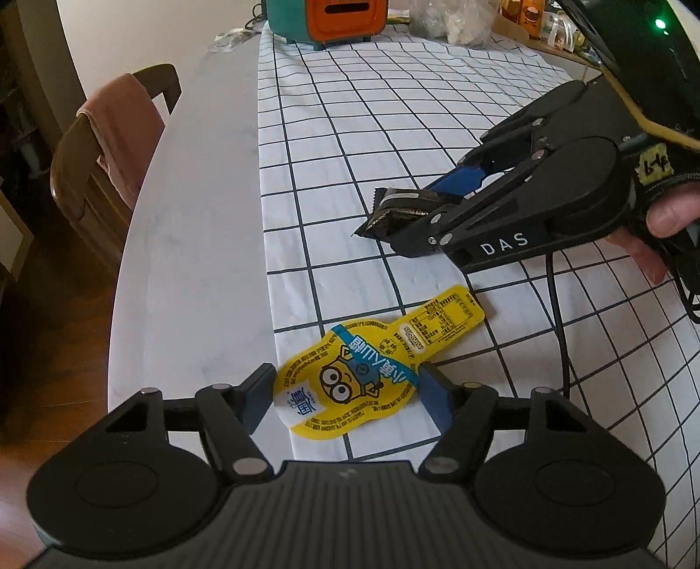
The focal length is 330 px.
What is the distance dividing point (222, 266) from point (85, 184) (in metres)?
0.358

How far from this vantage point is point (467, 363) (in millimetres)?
174

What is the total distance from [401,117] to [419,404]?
0.301 m

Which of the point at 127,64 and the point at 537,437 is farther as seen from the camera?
the point at 127,64

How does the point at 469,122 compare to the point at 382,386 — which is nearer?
the point at 382,386

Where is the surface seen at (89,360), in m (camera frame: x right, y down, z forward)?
(-1.017, 0.275, 0.979)

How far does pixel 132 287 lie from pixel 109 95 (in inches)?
18.24

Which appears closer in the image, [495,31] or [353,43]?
[353,43]

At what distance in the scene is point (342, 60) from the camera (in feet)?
1.438

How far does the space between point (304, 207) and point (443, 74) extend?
379 mm

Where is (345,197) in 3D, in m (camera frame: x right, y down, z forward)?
(-0.001, -0.073, 0.247)

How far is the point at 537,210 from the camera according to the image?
9.8cm

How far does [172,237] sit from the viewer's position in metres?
0.227

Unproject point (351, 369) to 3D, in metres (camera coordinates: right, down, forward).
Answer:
(0.002, 0.036, 0.150)

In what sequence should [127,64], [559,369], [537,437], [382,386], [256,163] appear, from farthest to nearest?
[127,64] > [256,163] > [559,369] > [382,386] > [537,437]

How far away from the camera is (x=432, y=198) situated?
195mm

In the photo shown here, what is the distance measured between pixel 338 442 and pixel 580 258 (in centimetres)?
23.2

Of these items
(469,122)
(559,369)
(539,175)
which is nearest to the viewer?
(539,175)

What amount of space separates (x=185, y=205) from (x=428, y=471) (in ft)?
0.876

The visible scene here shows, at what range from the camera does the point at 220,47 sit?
0.538 meters

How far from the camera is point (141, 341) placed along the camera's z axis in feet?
0.590

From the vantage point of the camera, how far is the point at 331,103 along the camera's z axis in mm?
340

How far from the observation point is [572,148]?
102 millimetres
